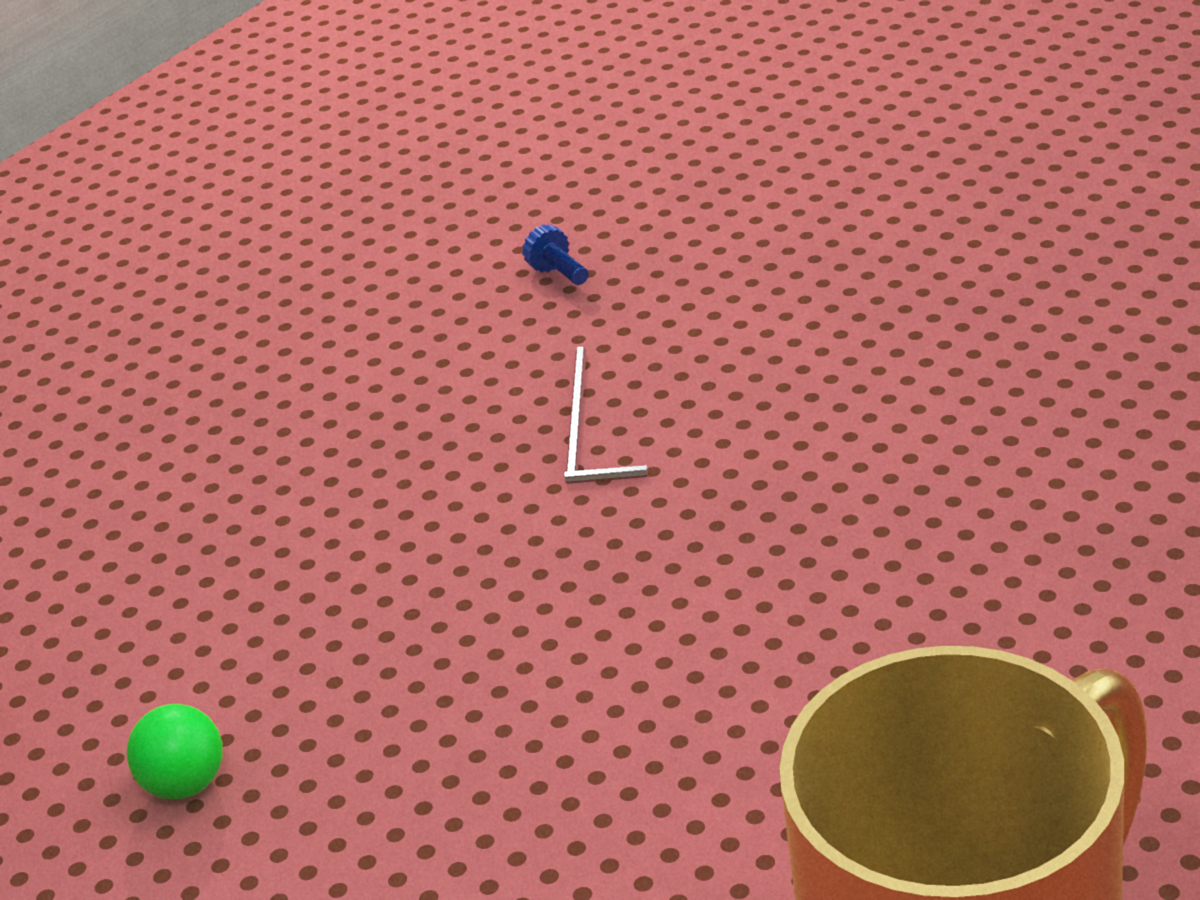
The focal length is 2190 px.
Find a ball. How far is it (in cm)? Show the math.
Location: (174, 751)
Opposite edges: (127, 751), (222, 751)
Span in pixels = 222 - 127 = 95 px
Actual span ≈ 2.9 cm
Depth = focal length * actual span / span in pixels = 2190 * 2.9 / 95 = 66.9 cm
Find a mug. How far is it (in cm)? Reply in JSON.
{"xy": [963, 780], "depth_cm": 56.0}
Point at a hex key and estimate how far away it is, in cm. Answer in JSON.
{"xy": [575, 436], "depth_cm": 80.3}
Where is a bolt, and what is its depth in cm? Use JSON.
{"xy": [552, 254], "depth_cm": 88.5}
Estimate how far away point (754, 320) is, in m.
0.852
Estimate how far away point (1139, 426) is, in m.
0.769
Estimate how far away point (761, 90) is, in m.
0.992
